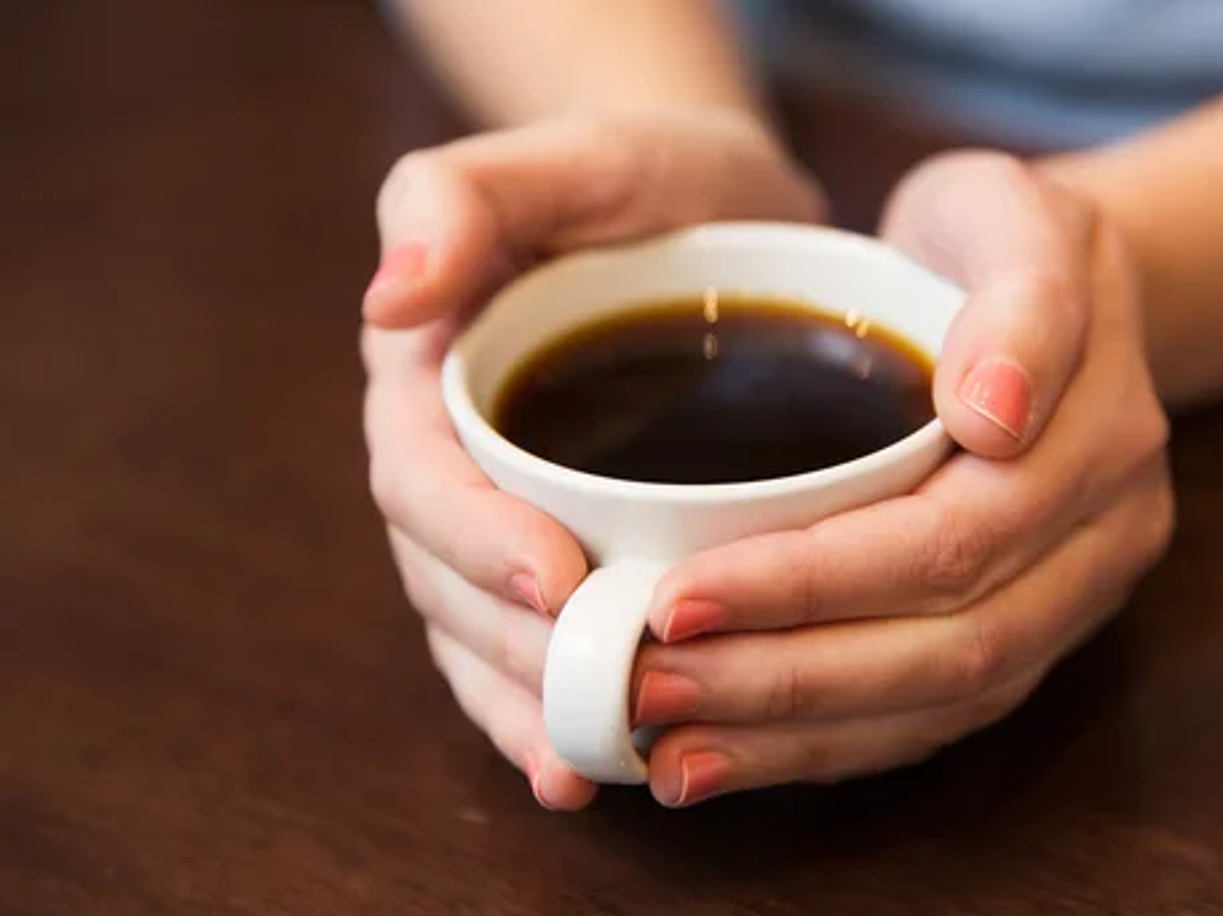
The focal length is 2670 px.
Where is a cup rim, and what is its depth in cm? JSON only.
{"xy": [683, 491], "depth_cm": 43.4}
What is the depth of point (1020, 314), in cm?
46.4
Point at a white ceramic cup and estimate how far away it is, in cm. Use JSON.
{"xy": [651, 507], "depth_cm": 43.5}
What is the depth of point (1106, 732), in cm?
49.4
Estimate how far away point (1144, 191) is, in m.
0.578
